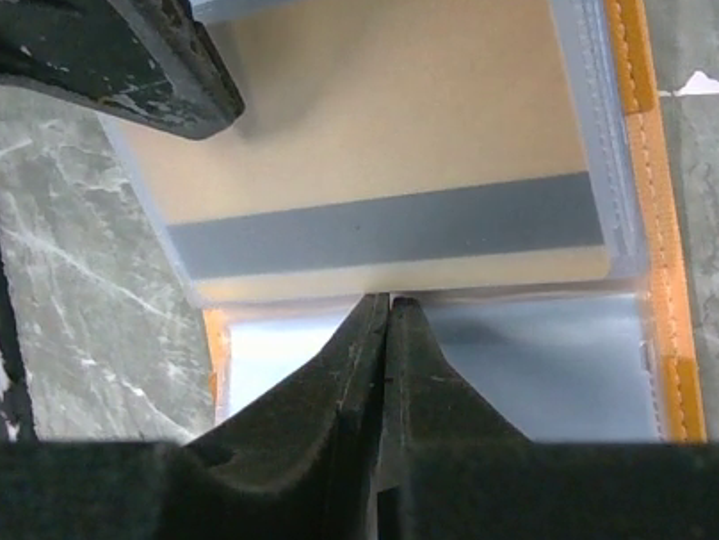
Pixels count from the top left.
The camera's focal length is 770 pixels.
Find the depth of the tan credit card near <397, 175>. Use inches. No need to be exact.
around 5 in
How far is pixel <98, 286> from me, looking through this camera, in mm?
around 195 mm
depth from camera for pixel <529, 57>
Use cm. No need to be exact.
around 11 cm
